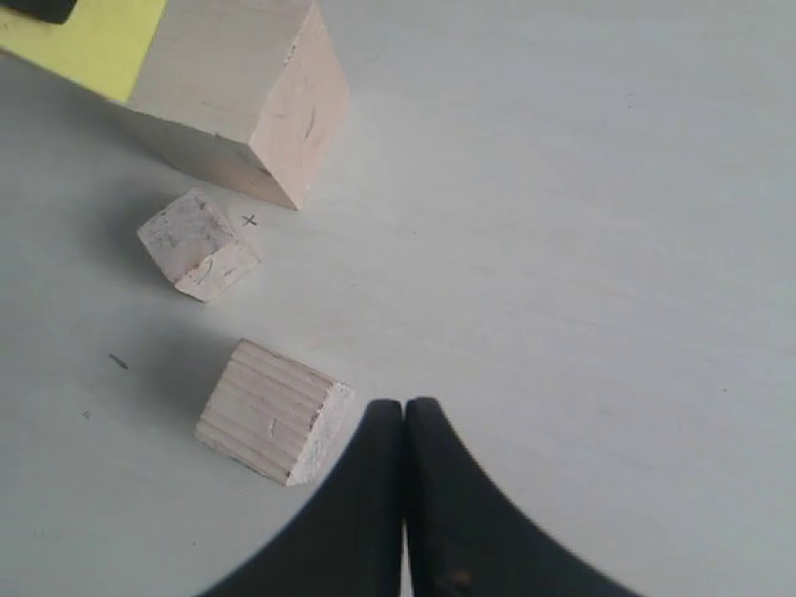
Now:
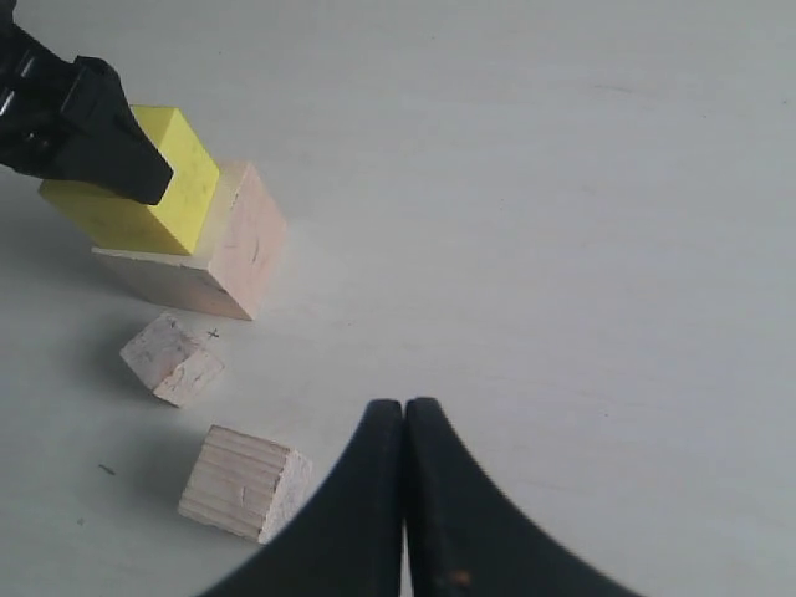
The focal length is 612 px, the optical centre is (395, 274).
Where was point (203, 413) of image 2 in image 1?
[232, 313]
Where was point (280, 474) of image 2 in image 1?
[318, 411]
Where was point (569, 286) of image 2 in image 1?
[702, 219]
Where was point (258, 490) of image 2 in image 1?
[290, 425]
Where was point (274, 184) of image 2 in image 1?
[338, 39]
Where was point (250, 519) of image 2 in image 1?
[278, 458]
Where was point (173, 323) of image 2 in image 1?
[203, 205]
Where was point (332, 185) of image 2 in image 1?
[411, 49]
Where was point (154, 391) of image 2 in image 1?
[176, 284]
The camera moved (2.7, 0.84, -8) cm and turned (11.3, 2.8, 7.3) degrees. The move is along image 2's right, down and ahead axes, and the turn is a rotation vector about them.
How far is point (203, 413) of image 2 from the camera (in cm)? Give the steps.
Match in image 1: (232, 313)
Lens distortion: small
Without the rotation = (232, 313) rotated by (-11.3, -2.8, -7.3) degrees = (207, 462)
Parallax in y = 462 − 413 = 49 px
Pixels from centre = 462 − 274 = 188 px
Depth = (focal length × move down − pixels from centre × move ahead) / parallax = (612 × 0.84 − 188 × (-8)) / 49 = (514.08 − (-1504)) / 49 = 2018.08 / 49 = 41.2 cm
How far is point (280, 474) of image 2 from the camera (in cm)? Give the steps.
Match in image 1: (318, 411)
Lens distortion: small
Without the rotation = (318, 411) rotated by (-11.3, -2.8, -7.3) degrees = (309, 558)
Parallax in y = 558 − 474 = 84 px
Pixels from centre = 558 − 274 = 284 px
Depth = (focal length × move down − pixels from centre × move ahead) / parallax = (612 × 0.84 − 284 × (-8)) / 84 = (514.08 − (-2272)) / 84 = 2786.08 / 84 = 33.2 cm
